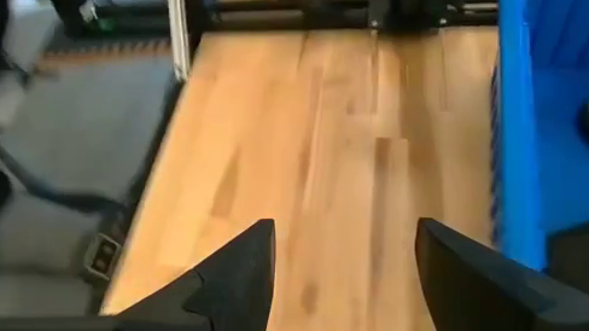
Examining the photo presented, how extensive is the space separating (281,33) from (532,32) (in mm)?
391

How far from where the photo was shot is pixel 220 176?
21.84 inches

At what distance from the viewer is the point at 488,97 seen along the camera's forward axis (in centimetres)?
54.7

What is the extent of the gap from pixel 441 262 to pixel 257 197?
449mm

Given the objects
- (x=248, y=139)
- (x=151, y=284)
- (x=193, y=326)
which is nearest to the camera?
(x=193, y=326)

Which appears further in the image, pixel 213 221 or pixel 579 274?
pixel 213 221

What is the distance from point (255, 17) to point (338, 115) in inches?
10.30

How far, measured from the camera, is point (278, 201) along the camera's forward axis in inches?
20.47

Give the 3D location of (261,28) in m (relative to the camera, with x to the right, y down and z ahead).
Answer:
(-0.058, -0.243, 0.699)

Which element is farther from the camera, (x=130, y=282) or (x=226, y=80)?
(x=226, y=80)

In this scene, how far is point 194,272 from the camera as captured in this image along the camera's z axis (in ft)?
0.238

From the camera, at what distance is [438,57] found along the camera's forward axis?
603 millimetres

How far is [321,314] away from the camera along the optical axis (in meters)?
0.434

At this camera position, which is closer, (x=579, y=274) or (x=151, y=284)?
(x=579, y=274)

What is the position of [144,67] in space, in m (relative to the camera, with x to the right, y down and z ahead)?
(-0.263, -0.172, 0.697)

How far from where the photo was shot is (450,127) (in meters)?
0.532

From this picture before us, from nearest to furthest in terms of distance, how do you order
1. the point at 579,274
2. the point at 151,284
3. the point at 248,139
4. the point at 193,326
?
the point at 193,326 < the point at 579,274 < the point at 151,284 < the point at 248,139

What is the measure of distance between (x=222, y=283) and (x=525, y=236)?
238mm

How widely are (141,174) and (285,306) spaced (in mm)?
289

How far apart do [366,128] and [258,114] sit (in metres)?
0.166

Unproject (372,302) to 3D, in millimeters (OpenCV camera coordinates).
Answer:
(87, 153, 432)

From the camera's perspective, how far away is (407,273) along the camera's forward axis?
1.448ft

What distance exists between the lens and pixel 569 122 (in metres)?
0.493
